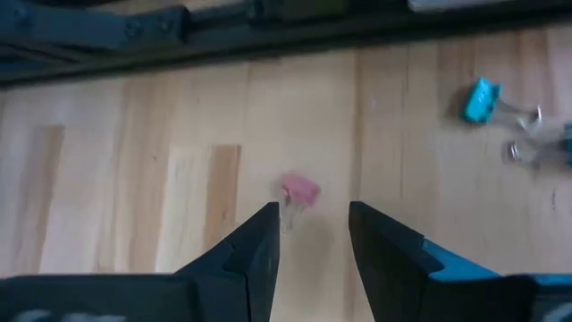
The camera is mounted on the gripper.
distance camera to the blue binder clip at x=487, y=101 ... 0.11 m
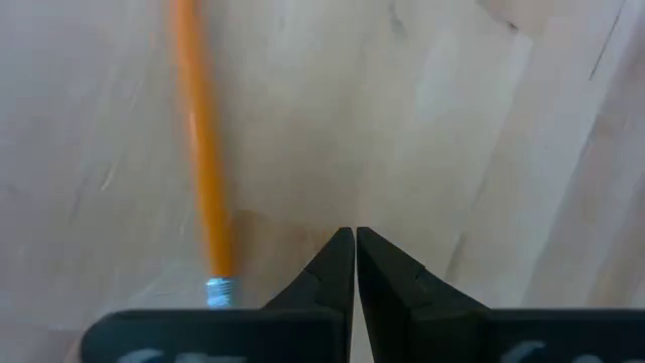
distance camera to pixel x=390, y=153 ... 0.12 m
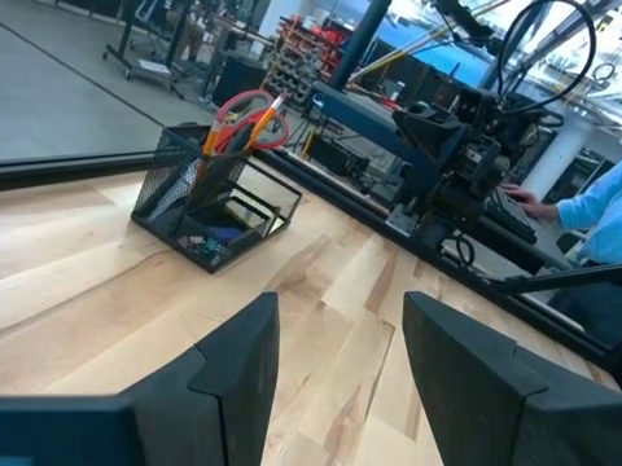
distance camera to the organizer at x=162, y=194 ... 0.39 m
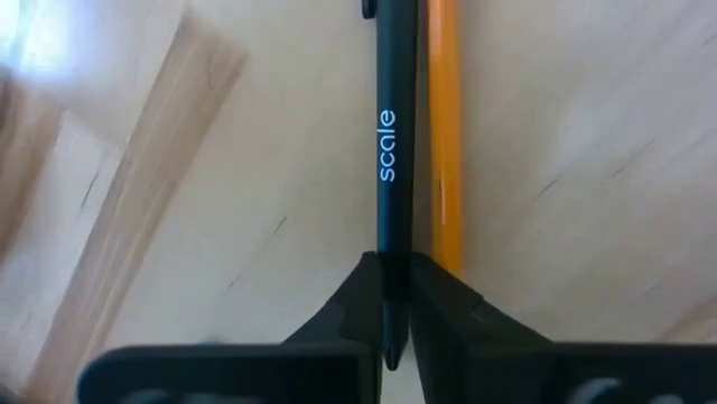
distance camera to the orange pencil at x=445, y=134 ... 0.09 m
